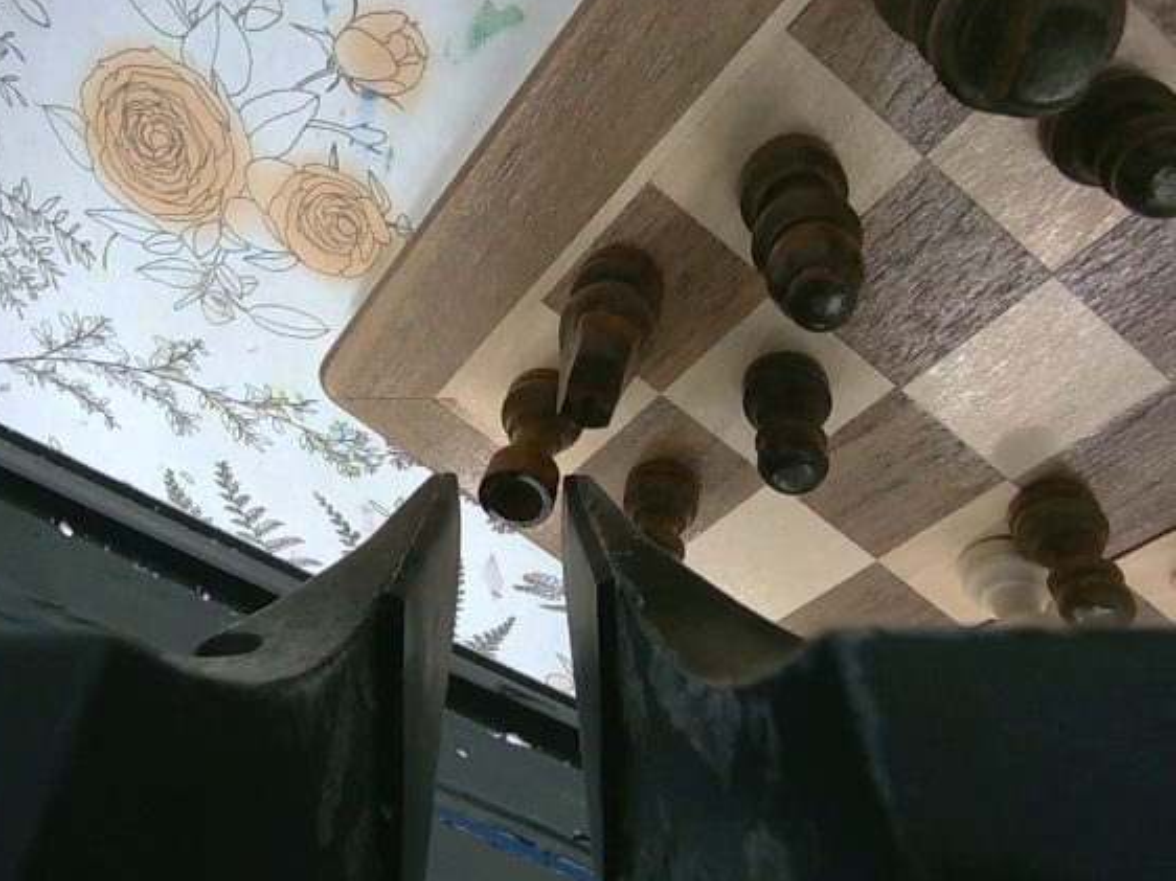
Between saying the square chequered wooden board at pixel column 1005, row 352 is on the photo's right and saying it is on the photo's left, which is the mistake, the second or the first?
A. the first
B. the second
B.
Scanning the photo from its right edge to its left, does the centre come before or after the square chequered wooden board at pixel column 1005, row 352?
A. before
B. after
B.
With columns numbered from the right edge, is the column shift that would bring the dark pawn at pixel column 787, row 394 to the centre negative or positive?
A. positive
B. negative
A.
